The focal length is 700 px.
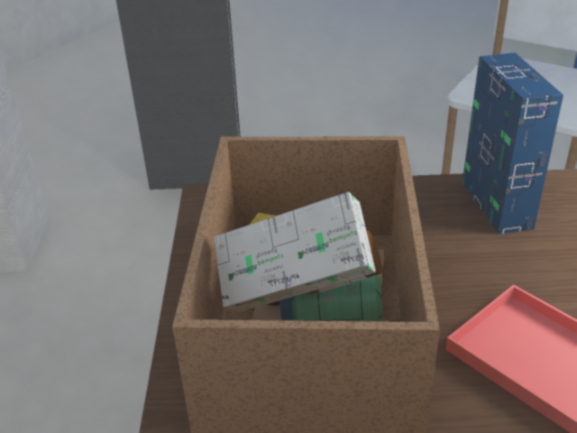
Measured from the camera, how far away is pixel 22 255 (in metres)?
2.221

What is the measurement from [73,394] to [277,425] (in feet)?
4.065

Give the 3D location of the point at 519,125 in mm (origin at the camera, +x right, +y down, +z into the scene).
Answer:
(317, -124, 954)

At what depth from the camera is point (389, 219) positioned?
3.440 ft

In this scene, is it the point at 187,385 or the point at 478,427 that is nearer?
the point at 187,385

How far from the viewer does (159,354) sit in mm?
883

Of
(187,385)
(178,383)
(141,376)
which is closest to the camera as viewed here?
(187,385)

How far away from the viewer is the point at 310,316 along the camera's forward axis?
2.753ft

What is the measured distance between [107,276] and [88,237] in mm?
236

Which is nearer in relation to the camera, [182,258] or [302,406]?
[302,406]

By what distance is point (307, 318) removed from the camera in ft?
2.760

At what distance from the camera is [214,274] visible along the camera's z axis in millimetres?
869

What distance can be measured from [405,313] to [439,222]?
0.265 m

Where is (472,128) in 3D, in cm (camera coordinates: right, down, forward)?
(29.4, -14.0, 110.8)

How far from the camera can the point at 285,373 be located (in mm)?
714

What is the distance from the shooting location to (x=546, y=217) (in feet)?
3.591

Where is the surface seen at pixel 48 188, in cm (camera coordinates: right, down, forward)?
(-92.3, -10.9, 267.1)

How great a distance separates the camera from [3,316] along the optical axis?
6.882 feet

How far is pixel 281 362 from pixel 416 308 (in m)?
0.163

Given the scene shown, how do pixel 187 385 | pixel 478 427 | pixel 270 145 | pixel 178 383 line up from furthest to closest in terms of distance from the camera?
1. pixel 270 145
2. pixel 178 383
3. pixel 478 427
4. pixel 187 385

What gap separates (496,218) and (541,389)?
0.318 m

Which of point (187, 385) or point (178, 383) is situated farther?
point (178, 383)

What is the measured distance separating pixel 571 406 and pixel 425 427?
18.0cm
